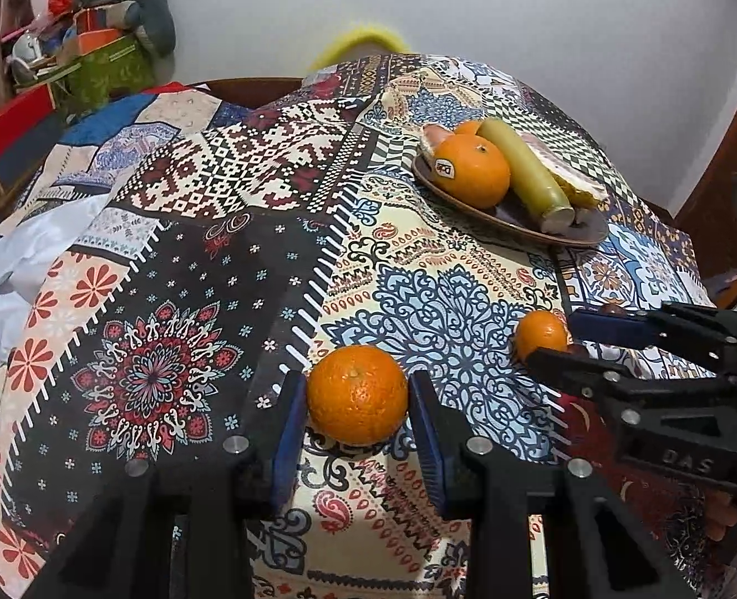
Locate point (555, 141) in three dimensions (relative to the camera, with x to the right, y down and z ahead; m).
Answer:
(0.297, -0.247, 0.439)

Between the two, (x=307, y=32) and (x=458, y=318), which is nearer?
(x=458, y=318)

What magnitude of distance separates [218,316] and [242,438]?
0.341 ft

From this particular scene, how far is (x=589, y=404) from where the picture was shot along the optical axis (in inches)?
6.30

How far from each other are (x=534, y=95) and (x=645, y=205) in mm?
315

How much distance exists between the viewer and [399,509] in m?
0.12

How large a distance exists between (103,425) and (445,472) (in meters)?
0.16

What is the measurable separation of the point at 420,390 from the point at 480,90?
56.0 centimetres

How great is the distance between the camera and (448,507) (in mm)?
64

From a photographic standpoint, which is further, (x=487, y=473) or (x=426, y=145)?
(x=426, y=145)

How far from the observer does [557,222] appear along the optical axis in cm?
23.3

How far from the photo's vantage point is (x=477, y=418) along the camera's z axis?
0.495ft

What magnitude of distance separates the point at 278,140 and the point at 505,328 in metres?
0.24

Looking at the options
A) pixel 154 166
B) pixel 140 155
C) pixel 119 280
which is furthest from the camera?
pixel 140 155

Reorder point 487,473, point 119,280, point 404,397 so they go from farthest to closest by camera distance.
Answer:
1. point 119,280
2. point 404,397
3. point 487,473

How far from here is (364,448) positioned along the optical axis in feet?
0.43

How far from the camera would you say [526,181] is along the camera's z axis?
0.777ft

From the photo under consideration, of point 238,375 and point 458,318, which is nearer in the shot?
point 238,375

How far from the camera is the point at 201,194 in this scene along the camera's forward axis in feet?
0.77

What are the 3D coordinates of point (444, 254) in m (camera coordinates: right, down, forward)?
(0.050, -0.029, 0.221)

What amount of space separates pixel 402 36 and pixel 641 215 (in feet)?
3.99

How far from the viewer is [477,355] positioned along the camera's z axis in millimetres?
172

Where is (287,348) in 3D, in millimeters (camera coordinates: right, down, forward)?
(-36, 22, 149)
